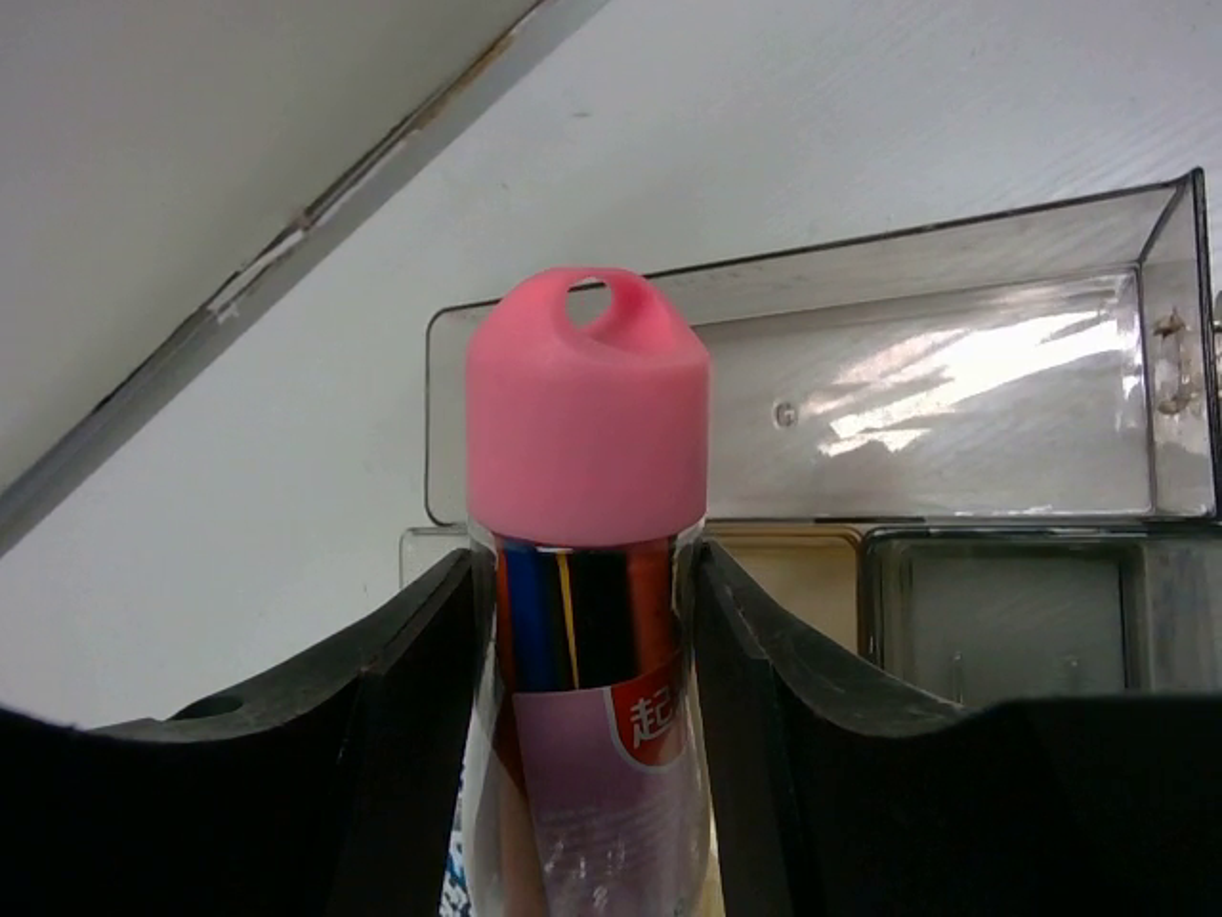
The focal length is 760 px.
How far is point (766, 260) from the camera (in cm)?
21.4
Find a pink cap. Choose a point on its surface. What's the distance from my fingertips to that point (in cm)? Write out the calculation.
Where the fingertips would meet: at (588, 561), depth ≈ 14.9 cm
Pink cap: at (587, 415), depth ≈ 11.0 cm
Ahead = object depth - fingertip depth = 11.0 - 14.9 = -3.9 cm
Right of the fingertips ≈ 0.1 cm
Down from the fingertips ≈ -2.6 cm
Distance = √(ahead² + right² + down²) = √((-3.9)² + 0.1² + (-2.6)²) = 4.7 cm
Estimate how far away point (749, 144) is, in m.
0.28
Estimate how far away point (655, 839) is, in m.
0.13
